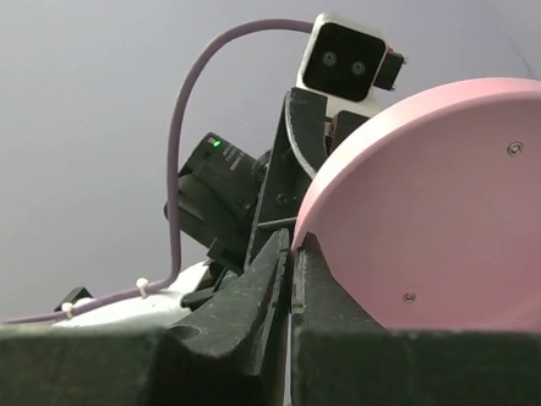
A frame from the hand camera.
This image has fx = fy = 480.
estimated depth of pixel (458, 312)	168 millimeters
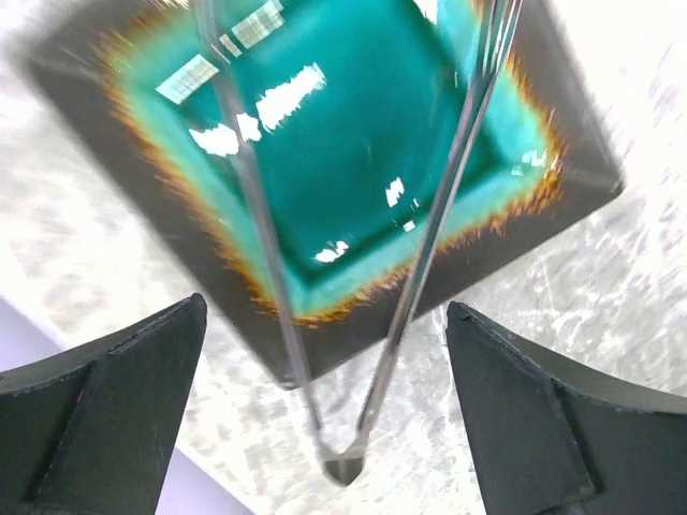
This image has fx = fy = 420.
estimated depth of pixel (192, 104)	198 millimeters
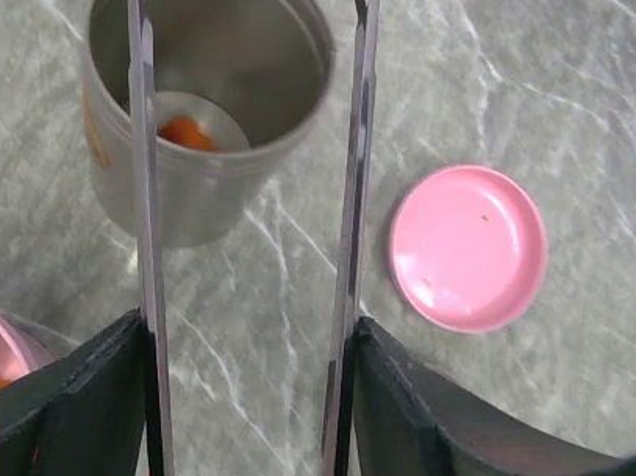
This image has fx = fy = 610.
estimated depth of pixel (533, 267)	435 millimeters
